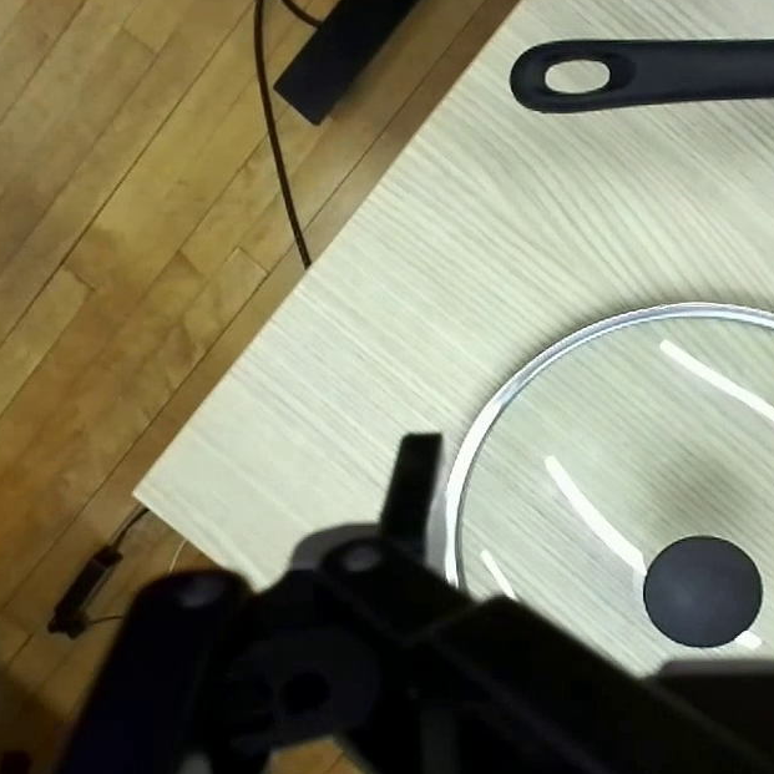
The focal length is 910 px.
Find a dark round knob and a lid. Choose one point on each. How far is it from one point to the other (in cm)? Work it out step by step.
Dark round knob: at (703, 578), depth ~ 43.7 cm
Lid: at (692, 481), depth ~ 51.1 cm
Offset across the image ~ 3.9 cm
Depth offset = 51.1 - 43.7 = 7.4 cm
Straight-line distance = sqrt(offset across the image**2 + depth offset**2) = sqrt(3.9**2 + 7.4**2) = 8.4 cm
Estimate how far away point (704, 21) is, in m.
0.47
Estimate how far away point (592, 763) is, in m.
0.08
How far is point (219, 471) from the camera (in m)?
0.53
